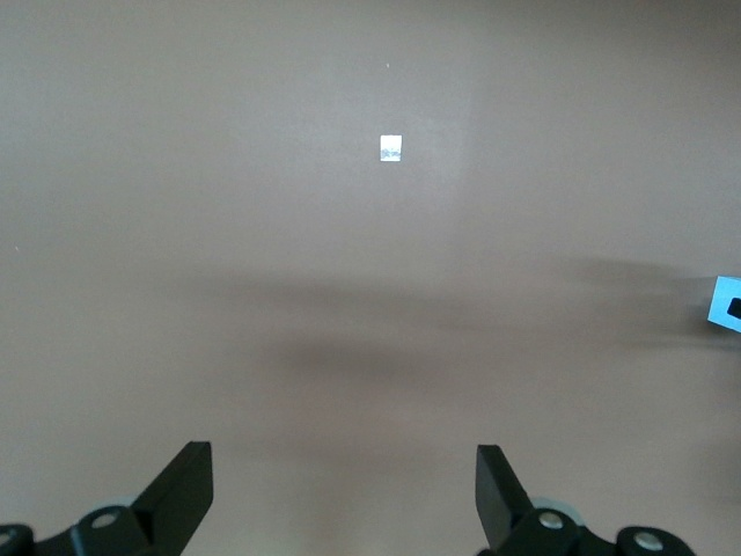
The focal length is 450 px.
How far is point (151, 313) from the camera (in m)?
0.574
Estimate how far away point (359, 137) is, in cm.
53.1
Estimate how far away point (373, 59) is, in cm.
51.3
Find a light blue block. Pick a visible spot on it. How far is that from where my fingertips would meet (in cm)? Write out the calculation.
Where the fingertips would meet: pixel (345, 452), depth: about 16.4 cm
Light blue block: pixel (719, 312), depth: about 57.2 cm
Forward = object depth - fingertip depth = 57.2 - 16.4 = 40.8 cm
Right of the fingertips: about 45.5 cm
Down from the fingertips: about -2.5 cm
Total distance = sqrt(forward^2 + right^2 + down^2) = sqrt(40.8^2 + 45.5^2 + (-2.5)^2) = 61.2 cm
